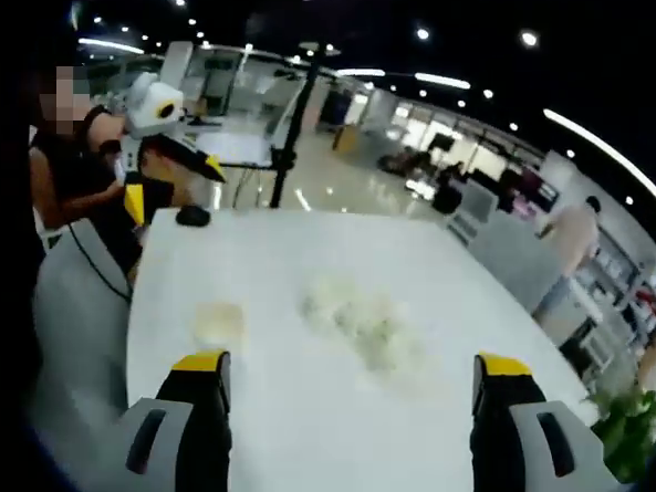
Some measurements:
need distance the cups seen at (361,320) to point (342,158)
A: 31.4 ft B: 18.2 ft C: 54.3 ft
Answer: B
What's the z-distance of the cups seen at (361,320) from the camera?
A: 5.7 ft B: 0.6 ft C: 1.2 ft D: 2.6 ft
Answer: C
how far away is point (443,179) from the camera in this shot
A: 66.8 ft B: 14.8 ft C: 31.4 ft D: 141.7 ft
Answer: B
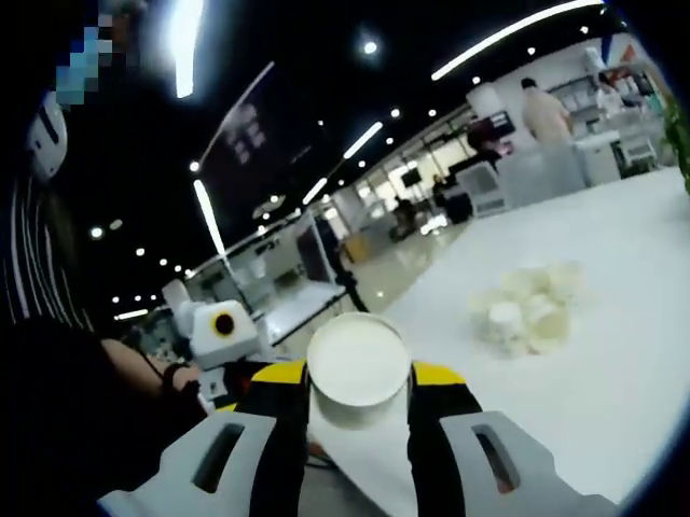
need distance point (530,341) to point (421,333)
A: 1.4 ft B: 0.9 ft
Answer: B
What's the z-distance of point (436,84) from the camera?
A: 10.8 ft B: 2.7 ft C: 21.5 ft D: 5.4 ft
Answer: A
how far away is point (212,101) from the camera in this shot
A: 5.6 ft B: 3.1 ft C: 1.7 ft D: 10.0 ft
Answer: A
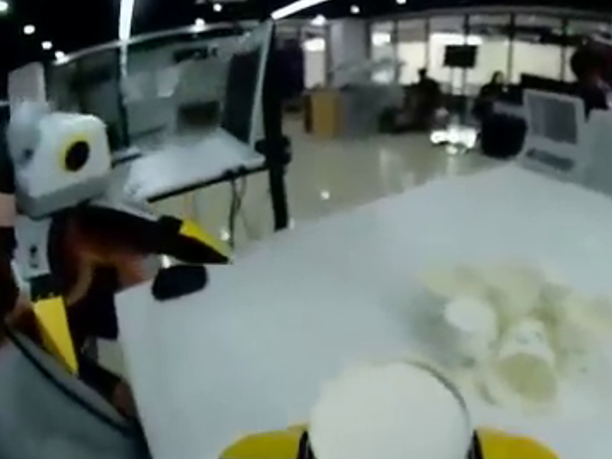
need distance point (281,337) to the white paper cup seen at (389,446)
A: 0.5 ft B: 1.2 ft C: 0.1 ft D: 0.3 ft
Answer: B
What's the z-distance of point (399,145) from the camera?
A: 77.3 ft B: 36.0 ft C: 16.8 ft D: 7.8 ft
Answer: C
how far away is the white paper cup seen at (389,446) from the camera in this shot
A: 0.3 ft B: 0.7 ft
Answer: A
